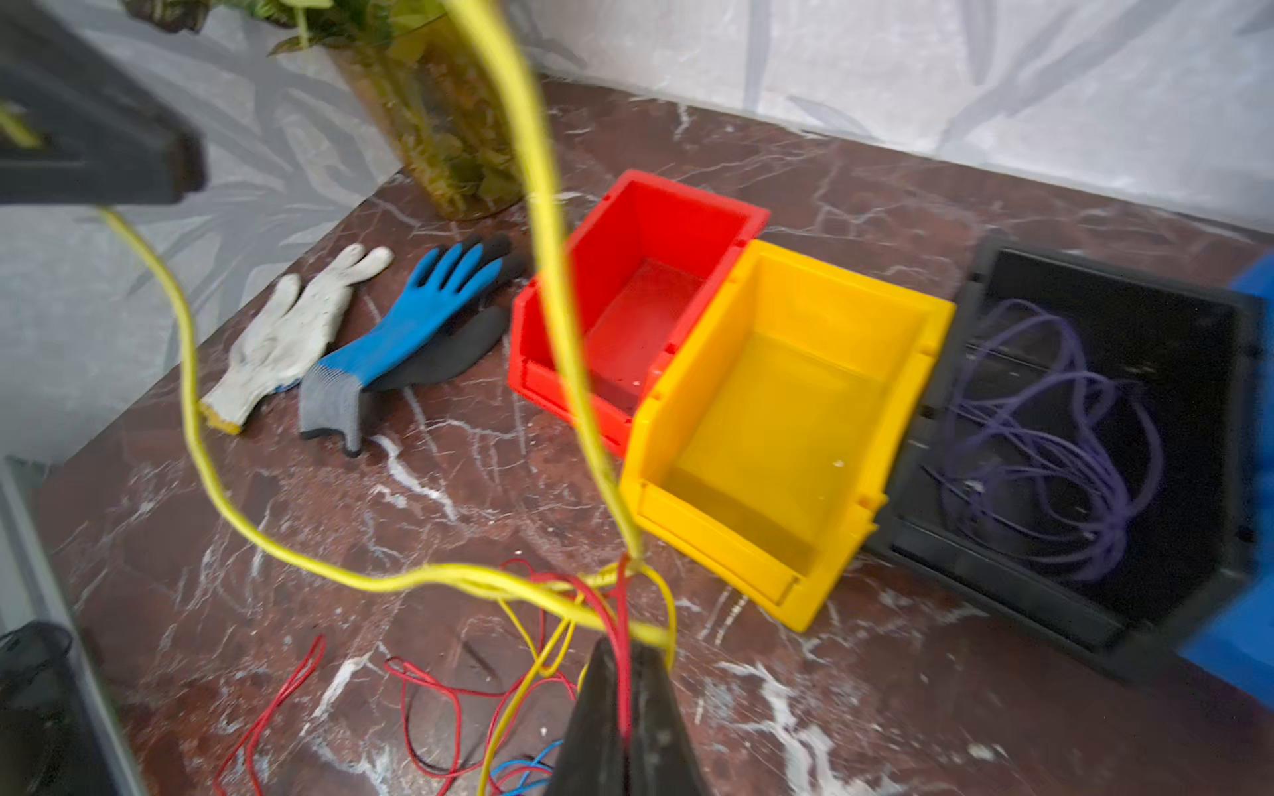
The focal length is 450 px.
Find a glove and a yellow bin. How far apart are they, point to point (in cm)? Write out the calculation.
Glove: at (289, 335), depth ≈ 43.2 cm
Yellow bin: at (772, 418), depth ≈ 31.6 cm
Gap across the image ≈ 43.3 cm
Depth gap = 43.2 - 31.6 = 11.6 cm
Distance = √(gap across the image² + depth gap²) = √(43.3² + 11.6²) = 44.8 cm
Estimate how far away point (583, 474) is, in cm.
32.5
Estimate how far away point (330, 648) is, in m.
0.300
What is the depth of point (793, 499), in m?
0.288
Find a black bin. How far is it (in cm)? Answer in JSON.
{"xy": [1125, 316], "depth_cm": 24.8}
